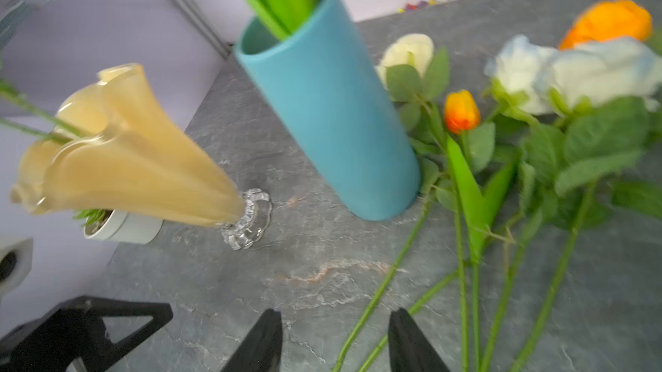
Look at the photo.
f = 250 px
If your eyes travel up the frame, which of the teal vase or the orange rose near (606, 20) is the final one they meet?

The orange rose

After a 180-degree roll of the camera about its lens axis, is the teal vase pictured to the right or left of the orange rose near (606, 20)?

Right

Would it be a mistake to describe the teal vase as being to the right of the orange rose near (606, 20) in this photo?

Yes

